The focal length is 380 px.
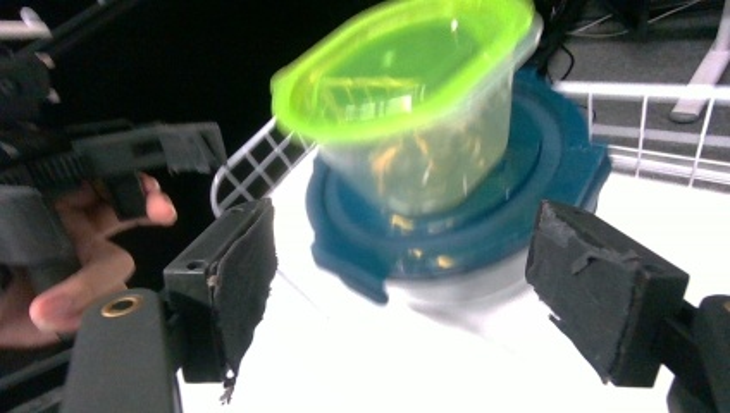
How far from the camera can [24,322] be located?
0.203 metres

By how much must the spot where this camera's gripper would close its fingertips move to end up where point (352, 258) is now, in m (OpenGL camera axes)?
(-0.015, -0.019, -0.071)

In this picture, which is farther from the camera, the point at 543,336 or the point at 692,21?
the point at 692,21

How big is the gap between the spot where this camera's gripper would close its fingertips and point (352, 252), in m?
0.078

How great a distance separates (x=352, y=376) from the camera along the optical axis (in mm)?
417

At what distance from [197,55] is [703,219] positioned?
45.29 inches

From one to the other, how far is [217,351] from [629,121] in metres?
1.565

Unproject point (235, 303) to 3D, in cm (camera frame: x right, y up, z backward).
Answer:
(-2.6, -2.0, -7.5)

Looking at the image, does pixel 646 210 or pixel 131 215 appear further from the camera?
pixel 646 210

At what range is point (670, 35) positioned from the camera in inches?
57.73

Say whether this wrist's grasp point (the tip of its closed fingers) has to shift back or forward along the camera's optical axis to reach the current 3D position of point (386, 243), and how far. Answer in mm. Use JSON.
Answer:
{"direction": "forward", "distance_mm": 68}

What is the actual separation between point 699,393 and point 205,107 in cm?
121.8

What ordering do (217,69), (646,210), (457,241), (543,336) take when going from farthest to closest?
(217,69) > (646,210) > (543,336) > (457,241)

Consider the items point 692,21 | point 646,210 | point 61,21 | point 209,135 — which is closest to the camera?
point 209,135

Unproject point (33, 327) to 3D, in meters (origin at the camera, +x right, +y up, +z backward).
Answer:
(-0.183, -0.067, -0.205)

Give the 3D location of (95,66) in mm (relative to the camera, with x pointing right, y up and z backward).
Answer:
(-662, 345, -915)

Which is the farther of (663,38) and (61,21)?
(663,38)

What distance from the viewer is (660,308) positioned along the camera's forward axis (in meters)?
0.065

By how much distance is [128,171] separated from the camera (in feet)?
0.657

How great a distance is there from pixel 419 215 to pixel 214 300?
4.95 inches

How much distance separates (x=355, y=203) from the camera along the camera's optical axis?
0.207 meters

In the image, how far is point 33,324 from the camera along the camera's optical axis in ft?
0.672

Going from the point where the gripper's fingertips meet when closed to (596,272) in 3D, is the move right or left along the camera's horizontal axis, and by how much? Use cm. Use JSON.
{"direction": "right", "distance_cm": 3.7}

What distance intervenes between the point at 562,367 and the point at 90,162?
1.249 feet

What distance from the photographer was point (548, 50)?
5.269ft

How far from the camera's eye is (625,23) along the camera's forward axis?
152.8 centimetres

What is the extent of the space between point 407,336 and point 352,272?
10.15 inches
